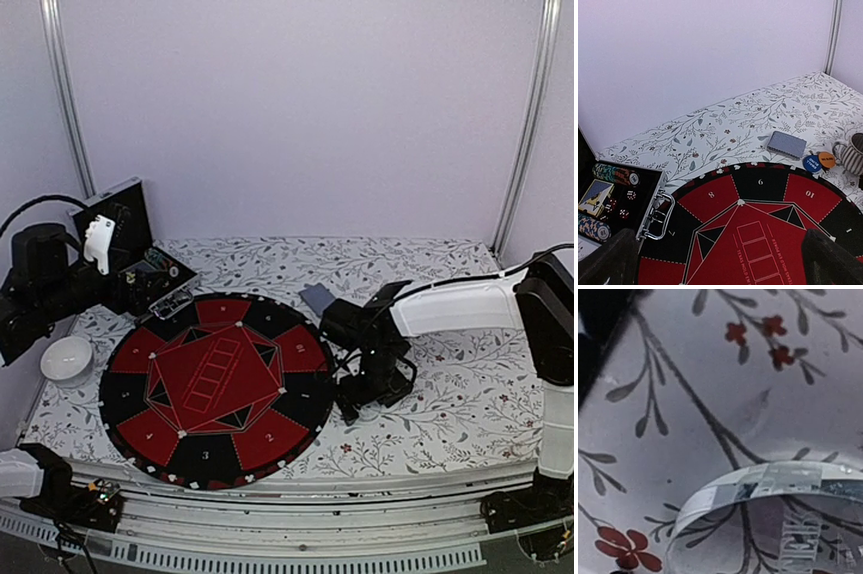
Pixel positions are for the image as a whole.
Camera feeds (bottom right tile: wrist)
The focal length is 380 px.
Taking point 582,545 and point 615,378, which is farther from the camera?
point 582,545

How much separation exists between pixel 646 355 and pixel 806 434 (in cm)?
3.2

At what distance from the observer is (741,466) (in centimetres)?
7.5

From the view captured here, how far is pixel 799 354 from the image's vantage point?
61mm

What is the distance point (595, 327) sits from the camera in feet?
0.199

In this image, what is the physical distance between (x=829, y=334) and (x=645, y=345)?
1.23 inches

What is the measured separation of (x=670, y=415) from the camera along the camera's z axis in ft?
0.231

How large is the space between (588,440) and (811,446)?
4.5cm

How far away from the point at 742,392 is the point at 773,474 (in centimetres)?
1.7

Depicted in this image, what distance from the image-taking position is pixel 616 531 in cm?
9.1

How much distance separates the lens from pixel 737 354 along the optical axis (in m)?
0.063

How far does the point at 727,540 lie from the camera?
0.083 m

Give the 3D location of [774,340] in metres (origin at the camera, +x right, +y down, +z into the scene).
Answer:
(0.009, -0.015, 0.060)

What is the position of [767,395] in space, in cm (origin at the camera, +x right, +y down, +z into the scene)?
(0.8, -0.6, 6.6)

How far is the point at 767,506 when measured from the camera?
2.99 inches

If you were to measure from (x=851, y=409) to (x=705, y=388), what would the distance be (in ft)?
0.086

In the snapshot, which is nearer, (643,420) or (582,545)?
(643,420)

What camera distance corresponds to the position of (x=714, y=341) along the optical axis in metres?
0.062

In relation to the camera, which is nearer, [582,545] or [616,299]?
[616,299]

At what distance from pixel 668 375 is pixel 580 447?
0.027m

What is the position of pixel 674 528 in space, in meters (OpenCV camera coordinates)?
(-0.011, 0.022, 0.084)
